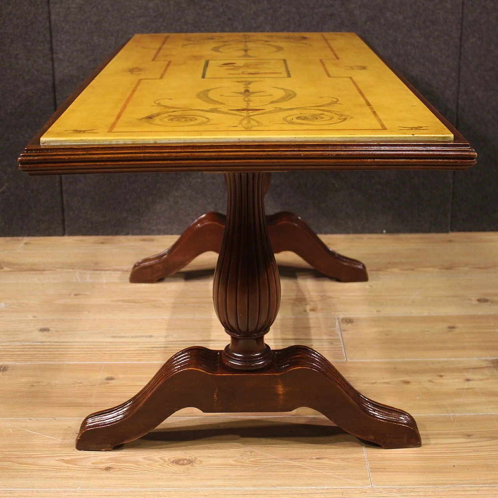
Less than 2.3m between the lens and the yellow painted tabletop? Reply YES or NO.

YES

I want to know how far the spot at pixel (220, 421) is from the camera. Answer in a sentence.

The depth is 1.73m.

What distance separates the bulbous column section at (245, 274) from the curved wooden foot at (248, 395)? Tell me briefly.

approx 0.19m

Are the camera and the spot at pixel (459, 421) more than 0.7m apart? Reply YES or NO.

YES

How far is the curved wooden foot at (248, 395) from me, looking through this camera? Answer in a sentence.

Its depth is about 1.63m.

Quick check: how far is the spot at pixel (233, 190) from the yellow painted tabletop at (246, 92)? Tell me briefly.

About 0.15m apart.

